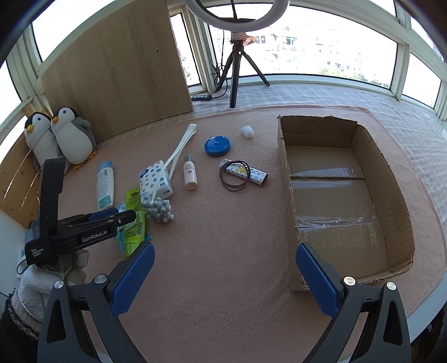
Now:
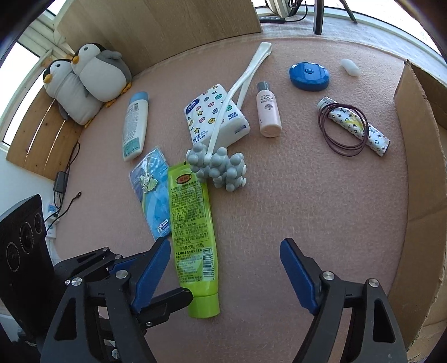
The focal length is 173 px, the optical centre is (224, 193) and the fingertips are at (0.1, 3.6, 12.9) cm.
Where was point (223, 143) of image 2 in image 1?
[162, 196]
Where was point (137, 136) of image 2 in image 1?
[109, 194]
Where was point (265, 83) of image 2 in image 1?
[189, 156]
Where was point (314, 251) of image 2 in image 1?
[222, 245]
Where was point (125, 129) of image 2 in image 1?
[99, 189]
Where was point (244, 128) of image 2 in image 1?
[168, 192]
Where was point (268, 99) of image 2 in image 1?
[189, 167]
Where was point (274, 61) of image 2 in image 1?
[197, 137]
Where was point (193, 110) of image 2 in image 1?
[144, 177]
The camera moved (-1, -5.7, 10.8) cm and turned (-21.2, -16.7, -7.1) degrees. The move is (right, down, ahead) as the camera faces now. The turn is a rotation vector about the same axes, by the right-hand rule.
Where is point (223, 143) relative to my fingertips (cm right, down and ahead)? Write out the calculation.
Match in image 1: (162, 196)
Lens distortion: small
Without the rotation = (162, 196) rotated by (21.2, 16.7, 7.1) degrees = (217, 126)
Parallax in y = 126 − 143 = -17 px
Pixels from centre = 126 − 193 = -67 px
Depth = (focal length × move down − pixels from centre × move ahead) / parallax = (173 × (-5.7) − (-67) × 10.8) / (-17) = (-986.1 − (-723.6)) / (-17) = -262.5 / (-17) = 15.4 cm
Right of the camera = (x − centre x) × depth / focal length = (223 − 224) × 15.4 / 173 = -0.1 cm
Down from the camera = (y − centre y) × depth / focal length = (143 − 193) × 15.4 / 173 = -4.5 cm
From the fingertips = (right, down, depth) − fingertips = (-0.1, -4.5, 15.4) − (0.1, 3.6, 12.9) = (-0.2, -8.1, 2.5) cm
Is that point where the fingertips would close? no
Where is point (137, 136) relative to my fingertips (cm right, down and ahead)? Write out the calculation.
Match in image 1: (109, 194)
Lens distortion: too large to triangulate
Depth ≈ 21.6 cm
Right of the camera ≈ -12.5 cm
Down from the camera ≈ -8.2 cm
From the fingertips = (right, down, depth) − fingertips = (-12.5, -8.2, 21.6) − (0.1, 3.6, 12.9) = (-12.6, -11.8, 8.7) cm
Is that point where the fingertips would close? no
